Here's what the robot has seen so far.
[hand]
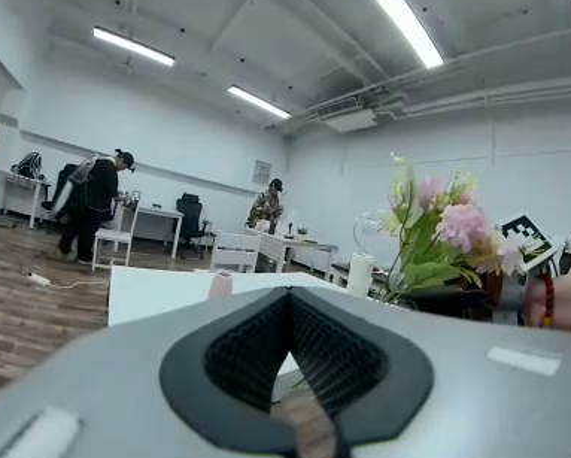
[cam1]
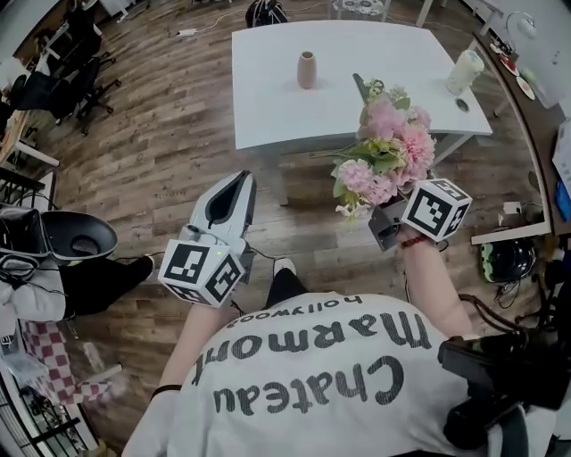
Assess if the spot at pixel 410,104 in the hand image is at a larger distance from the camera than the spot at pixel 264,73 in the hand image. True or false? false
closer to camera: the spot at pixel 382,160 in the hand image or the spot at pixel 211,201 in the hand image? the spot at pixel 382,160 in the hand image
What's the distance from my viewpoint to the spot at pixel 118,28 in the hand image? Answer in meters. 2.12 meters
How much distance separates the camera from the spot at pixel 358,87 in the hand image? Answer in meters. 3.28 meters
